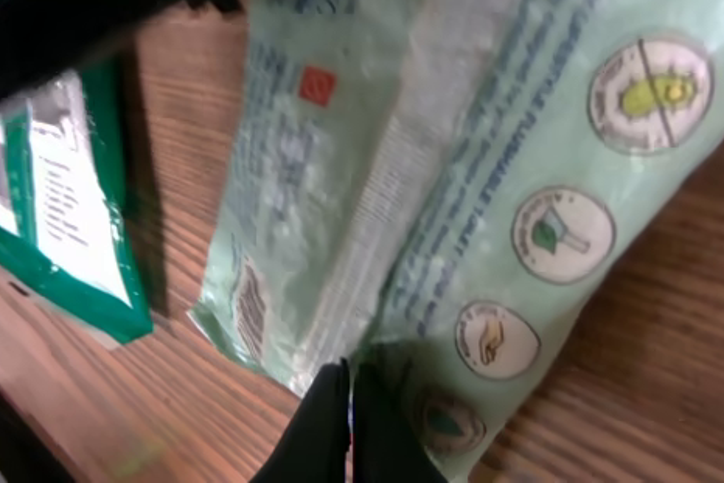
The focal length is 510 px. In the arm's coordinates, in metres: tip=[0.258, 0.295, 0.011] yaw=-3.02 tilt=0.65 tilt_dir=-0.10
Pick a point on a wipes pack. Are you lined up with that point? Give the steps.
Wipes pack: at (505, 72)
Going straight down, the gripper lands at: (415, 331)
Offset right in the image ~ 0.024 m
Offset up in the image ~ 0.057 m
Image right, in the arm's axes = (cos(yaw), sin(yaw)) = (cos(-3.02), sin(-3.02)) = (-0.993, -0.121)
Image up, in the arm's axes = (-sin(yaw), cos(yaw)) = (0.121, -0.993)
Move = offset right * image right + offset up * image up = 0.024 * (-0.993, -0.121) + 0.057 * (0.121, -0.993) = (-0.017, -0.060) m
Target = tip + move = (0.258, 0.295) + (-0.017, -0.060) = (0.241, 0.235) m
Length of the move = sqrt((-0.017)**2 + (-0.060)**2) = 0.062 m
Lined up (within 0.02 m)? 0.062 >= 0.02, so no
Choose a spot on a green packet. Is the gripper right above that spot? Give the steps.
Green packet: at (39, 156)
Going straight down, the gripper lands at: (415, 331)
Offset right in the image ~ -0.159 m
Offset up in the image ~ 0.021 m
Image right, in the arm's axes = (cos(yaw), sin(yaw)) = (cos(-3.02), sin(-3.02)) = (-0.993, -0.121)
Image up, in the arm's axes = (-sin(yaw), cos(yaw)) = (0.121, -0.993)
Move = offset right * image right + offset up * image up = -0.159 * (-0.993, -0.121) + 0.021 * (0.121, -0.993) = (0.160, -0.002) m
Target = tip + move = (0.258, 0.295) + (0.160, -0.002) = (0.418, 0.293) m
Length of the move = sqrt(0.160**2 + (-0.002)**2) = 0.160 m
Lined up (within 0.02 m)? 0.160 >= 0.02, so no
